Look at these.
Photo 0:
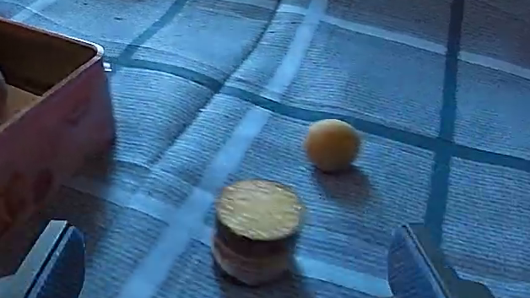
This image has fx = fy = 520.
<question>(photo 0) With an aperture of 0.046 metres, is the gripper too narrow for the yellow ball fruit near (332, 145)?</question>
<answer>no</answer>
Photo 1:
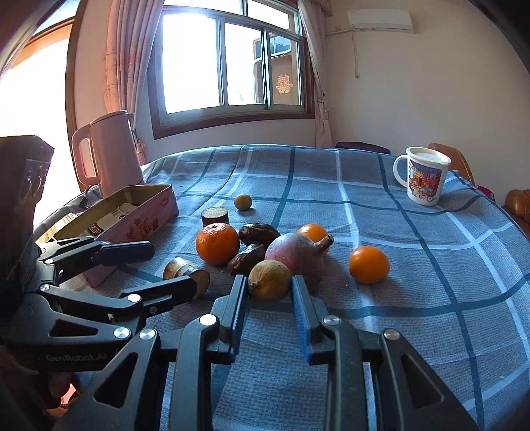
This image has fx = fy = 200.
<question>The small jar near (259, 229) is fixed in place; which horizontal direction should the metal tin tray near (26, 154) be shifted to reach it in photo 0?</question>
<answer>right</answer>
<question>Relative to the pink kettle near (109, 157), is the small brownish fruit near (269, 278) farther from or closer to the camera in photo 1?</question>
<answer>closer</answer>
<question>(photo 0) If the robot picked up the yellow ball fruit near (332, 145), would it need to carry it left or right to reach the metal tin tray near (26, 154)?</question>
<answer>left</answer>
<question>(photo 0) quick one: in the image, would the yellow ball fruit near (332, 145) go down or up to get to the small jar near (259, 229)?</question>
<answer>down</answer>
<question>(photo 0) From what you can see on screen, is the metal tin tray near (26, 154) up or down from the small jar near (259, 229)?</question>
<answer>up</answer>
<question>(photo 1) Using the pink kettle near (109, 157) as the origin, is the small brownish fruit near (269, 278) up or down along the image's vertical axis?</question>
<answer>down</answer>
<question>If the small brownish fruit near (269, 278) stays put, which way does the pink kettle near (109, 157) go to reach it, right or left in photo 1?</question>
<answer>right</answer>
